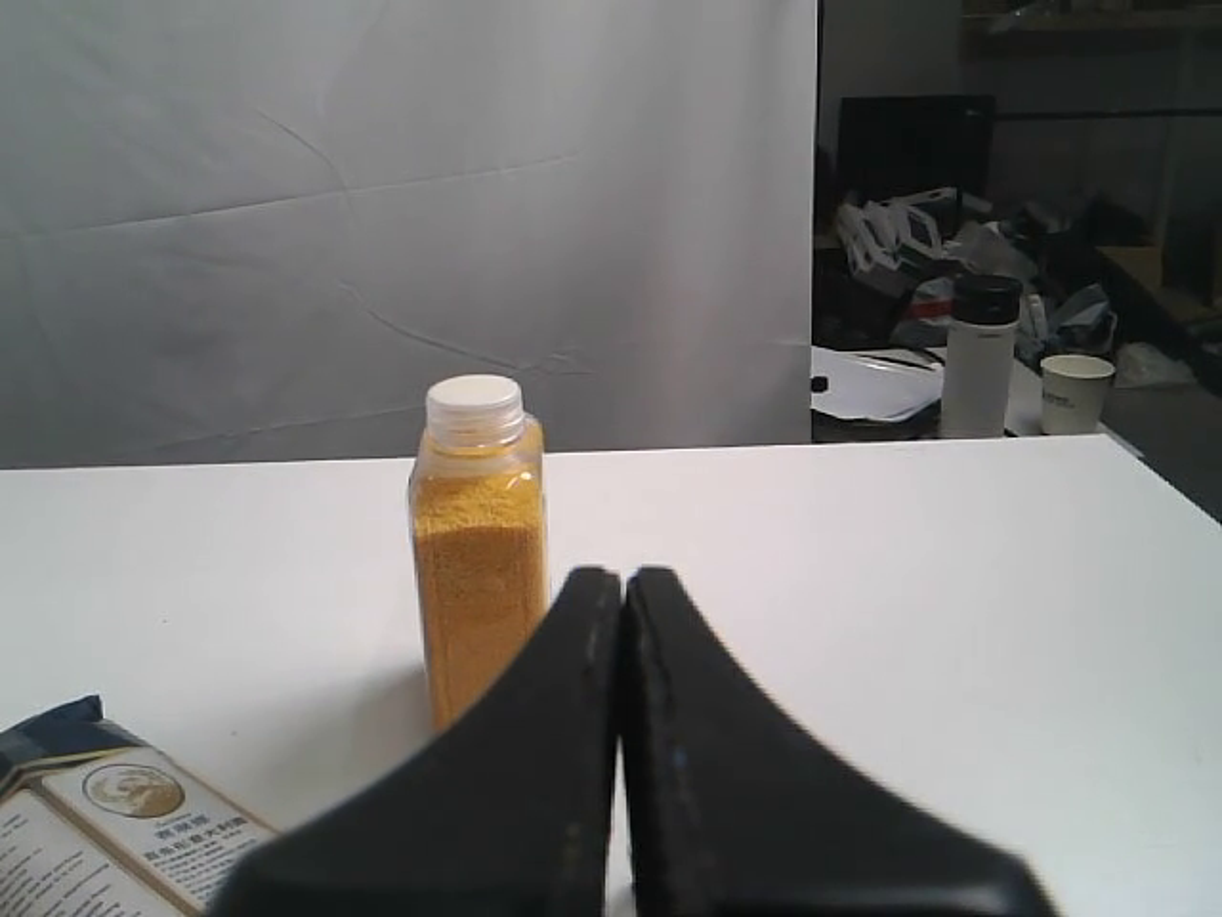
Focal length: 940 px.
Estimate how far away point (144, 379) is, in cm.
102.4
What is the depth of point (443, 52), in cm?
88.7
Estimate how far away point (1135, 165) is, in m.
2.68
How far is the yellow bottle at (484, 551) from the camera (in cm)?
37.9
